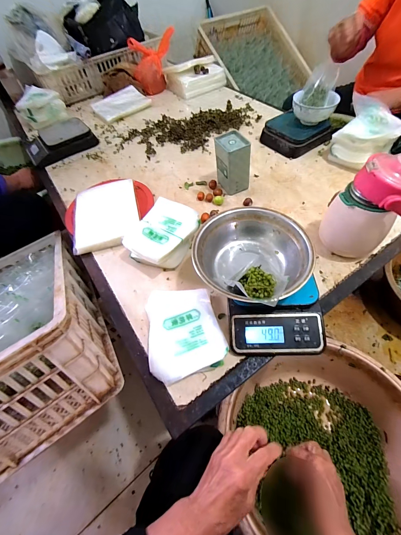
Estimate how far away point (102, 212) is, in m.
0.587
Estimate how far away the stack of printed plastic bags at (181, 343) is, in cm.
41.6
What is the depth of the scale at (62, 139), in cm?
81.0
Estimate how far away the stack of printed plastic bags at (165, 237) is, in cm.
52.5
